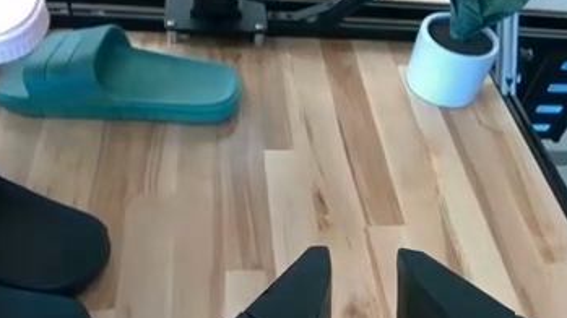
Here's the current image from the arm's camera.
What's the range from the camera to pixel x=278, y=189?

It's 53.4 centimetres away.

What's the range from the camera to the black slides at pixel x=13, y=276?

It's 41.2 centimetres away.

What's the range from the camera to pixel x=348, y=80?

It's 66.9 centimetres away.

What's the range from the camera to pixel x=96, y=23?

It's 67.9 centimetres away.

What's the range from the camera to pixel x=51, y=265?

It's 42.2 centimetres away.

